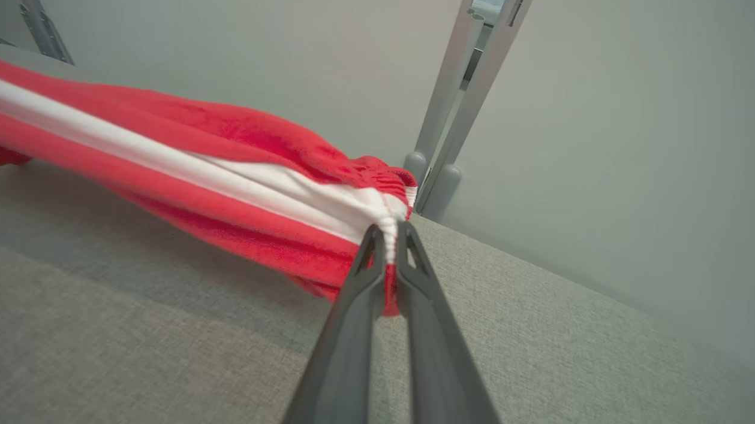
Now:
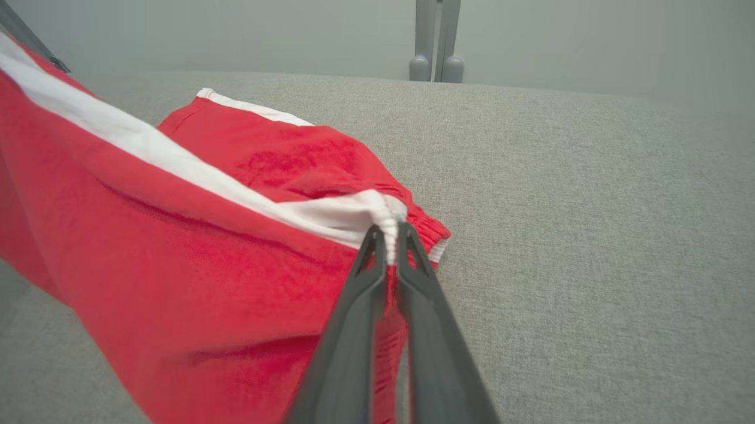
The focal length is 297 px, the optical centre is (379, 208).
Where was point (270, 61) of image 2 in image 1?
[265, 102]
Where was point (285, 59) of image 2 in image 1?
[280, 106]
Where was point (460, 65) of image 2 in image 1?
[458, 176]
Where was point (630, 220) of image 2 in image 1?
out of view
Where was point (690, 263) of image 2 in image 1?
out of view
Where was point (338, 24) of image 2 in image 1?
[343, 94]
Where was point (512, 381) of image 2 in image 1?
out of view
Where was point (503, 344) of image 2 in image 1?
out of view
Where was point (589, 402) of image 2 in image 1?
out of view
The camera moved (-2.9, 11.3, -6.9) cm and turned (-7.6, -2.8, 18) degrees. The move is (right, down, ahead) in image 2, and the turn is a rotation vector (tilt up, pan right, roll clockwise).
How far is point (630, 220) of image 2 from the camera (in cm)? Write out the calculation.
Match in image 1: out of view, so can't triangulate
Estimated depth ~ 20.5 cm
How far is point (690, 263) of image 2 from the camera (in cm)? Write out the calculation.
Match in image 1: out of view, so can't triangulate
Estimated depth ~ 18.6 cm
